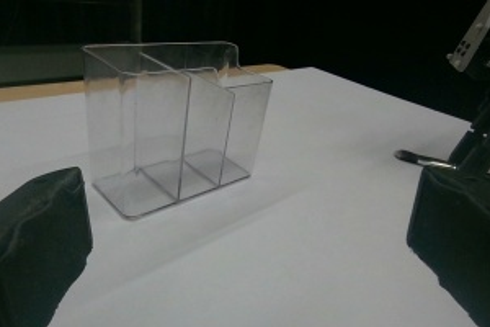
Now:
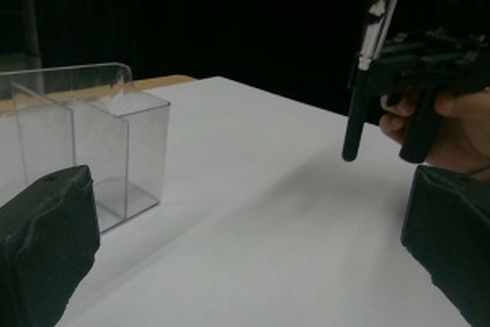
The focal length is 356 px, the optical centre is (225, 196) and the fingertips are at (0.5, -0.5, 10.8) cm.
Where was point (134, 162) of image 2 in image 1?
[233, 135]
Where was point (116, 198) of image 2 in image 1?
[213, 167]
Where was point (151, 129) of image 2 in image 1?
[252, 105]
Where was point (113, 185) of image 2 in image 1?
[211, 155]
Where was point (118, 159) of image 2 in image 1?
[221, 129]
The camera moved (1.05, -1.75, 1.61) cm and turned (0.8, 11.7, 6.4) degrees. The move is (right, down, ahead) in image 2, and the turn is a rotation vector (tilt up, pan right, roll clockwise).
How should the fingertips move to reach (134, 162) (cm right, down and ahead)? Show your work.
In image 1: (233, 135)
Lens distortion: small
With the camera's turn undone = (233, 135) rotated by (-0.8, -11.7, -6.4) degrees = (153, 143)
Parallax in x = 153 − 134 = 19 px
Pixels from centre = 153 − 225 = -72 px
Depth = (focal length × move right − pixels from centre × move ahead) ÷ parallax = (356 × 1.05 − (-72) × 1.61) ÷ 19 = (373.8 − (-115.92)) ÷ 19 = 489.72 ÷ 19 = 25.8 cm
Right of the camera = (x − centre x) × depth ÷ focal length = (134 − 225) × 25.8 ÷ 356 = -6.6 cm
Down from the camera = (y − centre y) × depth ÷ focal length = (162 − 196) × 25.8 ÷ 356 = -2.5 cm
Offset = (right, down, depth) − fingertips = (-6.6, -2.5, 25.8) − (0.5, -0.5, 10.8) = (-7.1, -2.0, 15.0) cm
Would closing now pinch that exact spot? no
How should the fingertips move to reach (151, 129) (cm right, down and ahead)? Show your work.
In image 1: (252, 105)
Lens distortion: small
With the camera's turn undone = (252, 105) rotated by (-0.8, -11.7, -6.4) degrees = (169, 111)
Parallax in x = 169 − 151 = 18 px
Pixels from centre = 169 − 225 = -56 px
Depth = (focal length × move right − pixels from centre × move ahead) ÷ parallax = (356 × 1.05 − (-56) × 1.61) ÷ 18 = (373.8 − (-90.16)) ÷ 18 = 463.96 ÷ 18 = 25.8 cm
Right of the camera = (x − centre x) × depth ÷ focal length = (151 − 225) × 25.8 ÷ 356 = -5.4 cm
Down from the camera = (y − centre y) × depth ÷ focal length = (129 − 196) × 25.8 ÷ 356 = -4.9 cm
Offset = (right, down, depth) − fingertips = (-5.4, -4.9, 25.8) − (0.5, -0.5, 10.8) = (-5.9, -4.4, 15.0) cm
Would closing now pinch that exact spot? no
